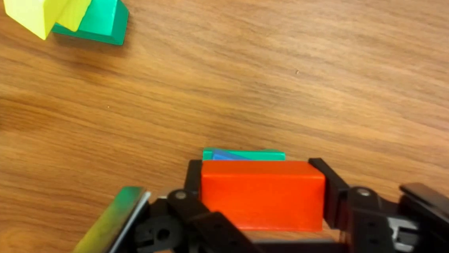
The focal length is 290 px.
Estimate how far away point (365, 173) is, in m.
0.242
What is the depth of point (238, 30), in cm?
23.6
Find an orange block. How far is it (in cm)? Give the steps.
Pixel: (263, 198)
Opposite edges: (261, 230), (263, 161)
Size in pixels = sqrt((263 - 261)^2 + (230 - 161)^2) = 69 px
Real size: about 3.6 cm
Distance from the camera = focal length * real size / size in pixels = 290 * 3.6 / 69 = 15.1 cm
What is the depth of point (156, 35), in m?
0.238
